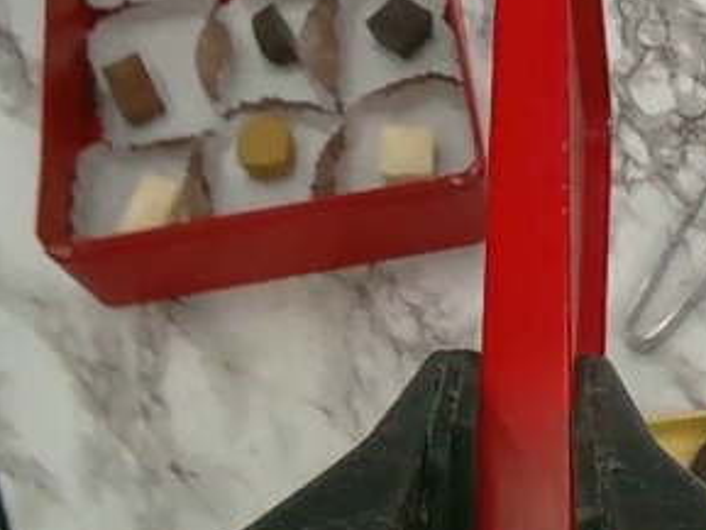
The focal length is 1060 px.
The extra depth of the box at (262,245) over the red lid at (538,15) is 33.5 centimeters.
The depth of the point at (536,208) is 14.1 centimeters.
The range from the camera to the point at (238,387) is 51.1 centimeters.
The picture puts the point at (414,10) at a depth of 55.1 centimeters.
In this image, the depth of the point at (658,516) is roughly 8.4 centimeters.
